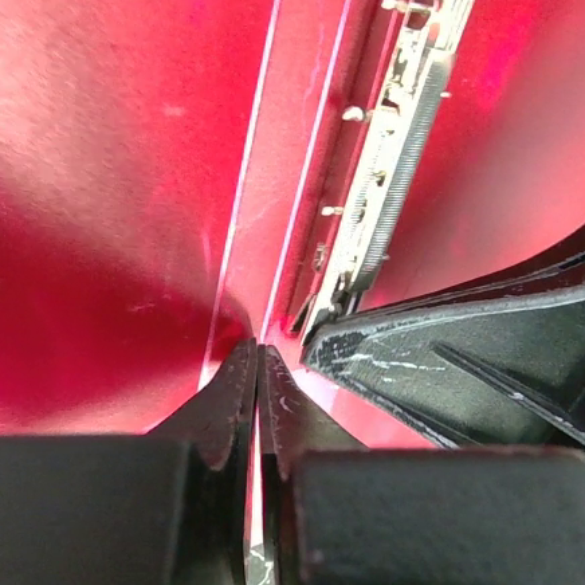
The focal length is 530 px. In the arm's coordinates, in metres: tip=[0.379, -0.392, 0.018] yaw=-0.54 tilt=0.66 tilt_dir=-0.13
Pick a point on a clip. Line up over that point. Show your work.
Clip: at (385, 161)
Spot straight below the gripper: (250, 347)
Gap right in the image ~ 0.040 m
Gap up in the image ~ 0.050 m
Image right, in the arm's axes = (cos(yaw), sin(yaw)) = (cos(-0.54), sin(-0.54)) = (0.858, -0.514)
Image up, in the arm's axes = (-sin(yaw), cos(yaw)) = (0.514, 0.858)
Move = gap right * image right + gap up * image up = 0.040 * (0.858, -0.514) + 0.050 * (0.514, 0.858) = (0.060, 0.022) m
Goal = tip + move = (0.379, -0.392) + (0.060, 0.022) = (0.439, -0.370) m
Length of the move = sqrt(0.060**2 + 0.022**2) = 0.064 m
Lined up before moving (within 0.02 m)? 0.064 >= 0.02, so no
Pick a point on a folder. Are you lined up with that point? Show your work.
Folder: at (35, 161)
Spot straight below the gripper: (250, 347)
Gap right in the image ~ -0.046 m
Gap up in the image ~ 0.067 m
Image right, in the arm's axes = (cos(yaw), sin(yaw)) = (cos(-0.54), sin(-0.54)) = (0.858, -0.514)
Image up, in the arm's axes = (-sin(yaw), cos(yaw)) = (0.514, 0.858)
Move = gap right * image right + gap up * image up = -0.046 * (0.858, -0.514) + 0.067 * (0.514, 0.858) = (-0.005, 0.081) m
Goal = tip + move = (0.379, -0.392) + (-0.005, 0.081) = (0.374, -0.311) m
Length of the move = sqrt((-0.005)**2 + 0.081**2) = 0.081 m
Lined up (within 0.02 m)? 0.081 >= 0.02, so no
